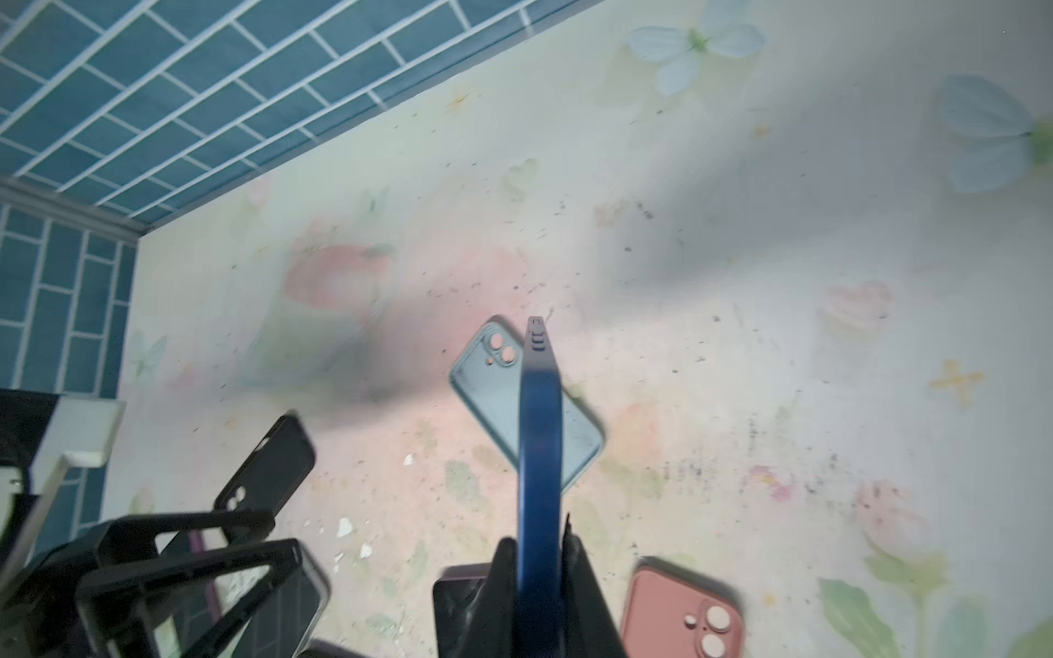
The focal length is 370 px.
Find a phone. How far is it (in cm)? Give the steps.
Pixel: (678, 622)
Edges: (624, 611), (739, 611)
Size in the image = 739 - 624 = 115 px
Real size ≈ 7.8 cm
Depth = focal length × real size / size in the image = 370 × 7.8 / 115 = 25.1 cm
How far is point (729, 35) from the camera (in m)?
0.324
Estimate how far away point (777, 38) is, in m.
0.308
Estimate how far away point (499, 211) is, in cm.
37.9
